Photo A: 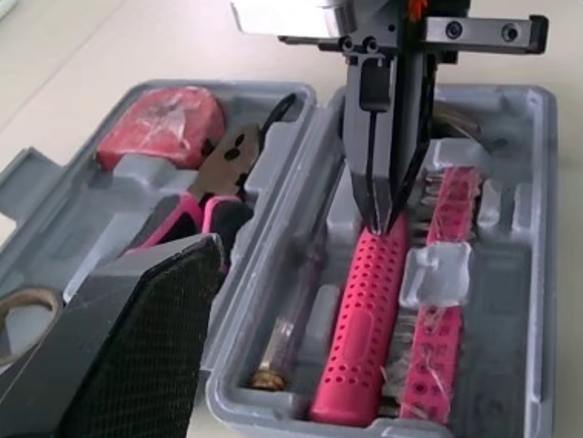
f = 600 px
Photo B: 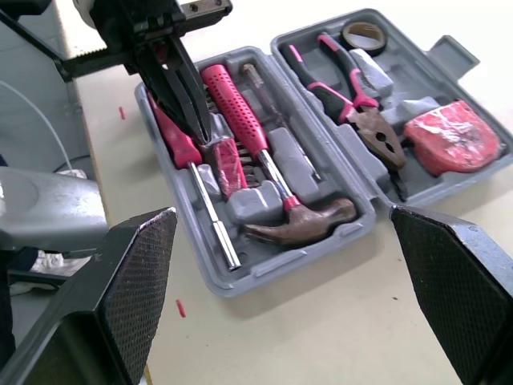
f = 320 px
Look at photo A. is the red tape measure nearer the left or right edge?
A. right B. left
B. left

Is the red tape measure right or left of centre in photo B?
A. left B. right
B. right

